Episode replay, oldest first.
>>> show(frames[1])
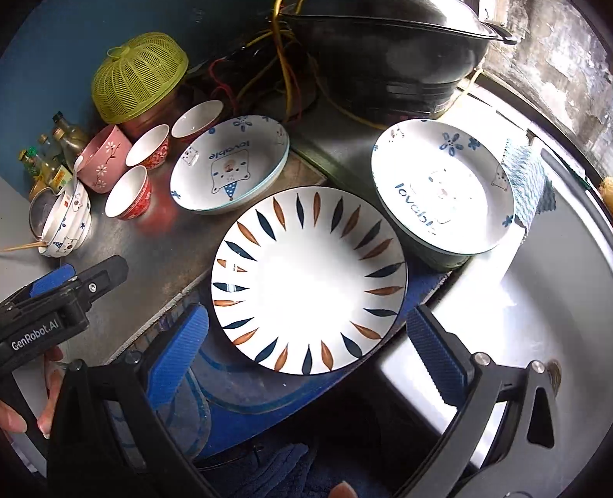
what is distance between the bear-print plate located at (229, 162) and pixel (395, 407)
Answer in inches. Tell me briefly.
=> It's about 15.1 inches.
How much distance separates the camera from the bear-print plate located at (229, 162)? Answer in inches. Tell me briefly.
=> Its depth is about 12.9 inches.
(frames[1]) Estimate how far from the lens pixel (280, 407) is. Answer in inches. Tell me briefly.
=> I'd say 8.0 inches.
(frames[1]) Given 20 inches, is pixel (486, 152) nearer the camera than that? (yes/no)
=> yes
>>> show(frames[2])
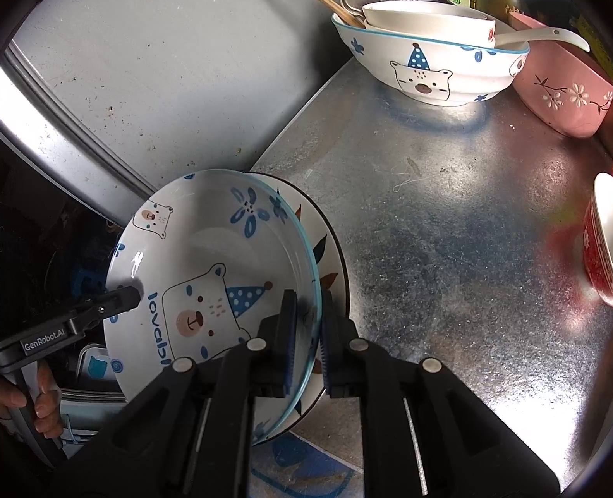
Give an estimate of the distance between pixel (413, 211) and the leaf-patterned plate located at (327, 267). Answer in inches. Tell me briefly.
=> About 3.1 inches apart.
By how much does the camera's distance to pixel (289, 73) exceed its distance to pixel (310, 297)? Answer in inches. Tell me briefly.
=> Approximately 5.5 inches.
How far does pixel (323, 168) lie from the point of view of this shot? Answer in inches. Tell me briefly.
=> Close to 7.5 inches.
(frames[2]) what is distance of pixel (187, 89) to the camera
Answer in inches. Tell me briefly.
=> The depth is 6.5 inches.
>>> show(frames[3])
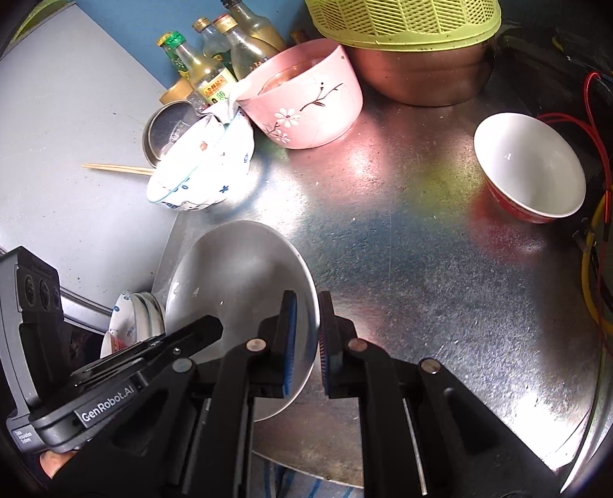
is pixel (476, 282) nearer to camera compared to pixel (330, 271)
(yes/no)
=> yes
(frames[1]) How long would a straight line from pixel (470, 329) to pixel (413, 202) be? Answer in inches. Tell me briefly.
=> 5.9 inches or so.
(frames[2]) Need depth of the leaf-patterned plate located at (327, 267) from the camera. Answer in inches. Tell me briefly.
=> It's about 4.9 inches away.
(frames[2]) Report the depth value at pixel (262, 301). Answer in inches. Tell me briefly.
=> About 5.4 inches.
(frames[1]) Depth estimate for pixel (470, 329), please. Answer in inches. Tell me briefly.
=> 7.6 inches from the camera.
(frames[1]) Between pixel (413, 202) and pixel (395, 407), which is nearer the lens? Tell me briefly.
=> I'd say pixel (395, 407).
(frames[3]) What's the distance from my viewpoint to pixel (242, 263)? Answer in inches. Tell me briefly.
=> Close to 6.1 inches.
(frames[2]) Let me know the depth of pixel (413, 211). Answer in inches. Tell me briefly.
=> 6.0 inches or so.
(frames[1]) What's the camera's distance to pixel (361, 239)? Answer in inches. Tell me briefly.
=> Its depth is about 9.9 inches.
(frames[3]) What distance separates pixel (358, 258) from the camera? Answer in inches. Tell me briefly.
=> I'd estimate 8.0 inches.
